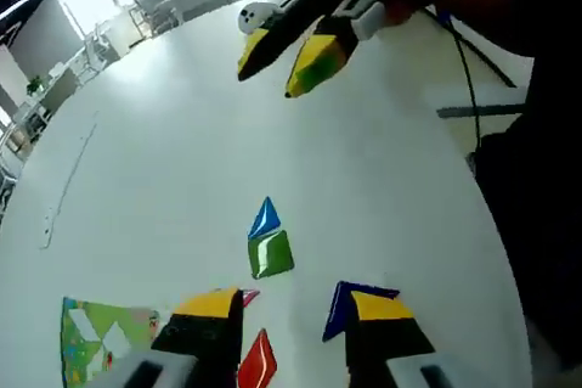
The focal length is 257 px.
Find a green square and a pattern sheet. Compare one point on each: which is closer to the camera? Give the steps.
Green square: pixel (270, 254), depth ≈ 19.0 cm
Pattern sheet: pixel (103, 333), depth ≈ 15.5 cm
Depths: 15.5 < 19.0
Closer to the camera: pattern sheet
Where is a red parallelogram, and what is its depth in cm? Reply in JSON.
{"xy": [257, 370], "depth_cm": 14.1}
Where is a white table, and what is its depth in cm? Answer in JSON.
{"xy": [158, 145], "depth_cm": 31.6}
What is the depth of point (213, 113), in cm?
31.7
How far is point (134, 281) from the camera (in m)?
0.206
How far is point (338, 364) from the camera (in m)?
0.133
